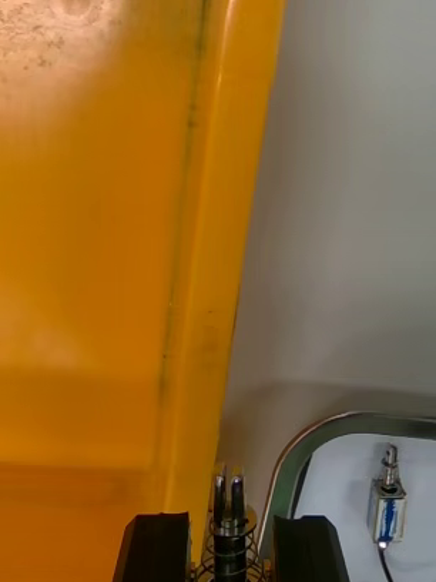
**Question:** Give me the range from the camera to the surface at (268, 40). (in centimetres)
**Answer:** The range from the camera to the surface at (268, 40) is 15.1 cm.

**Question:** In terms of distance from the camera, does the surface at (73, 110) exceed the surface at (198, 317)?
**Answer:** Yep.

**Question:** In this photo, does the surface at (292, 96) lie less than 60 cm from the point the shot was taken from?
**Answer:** Yep.

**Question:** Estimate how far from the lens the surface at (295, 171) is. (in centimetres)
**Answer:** The surface at (295, 171) is at a depth of 23.5 cm.

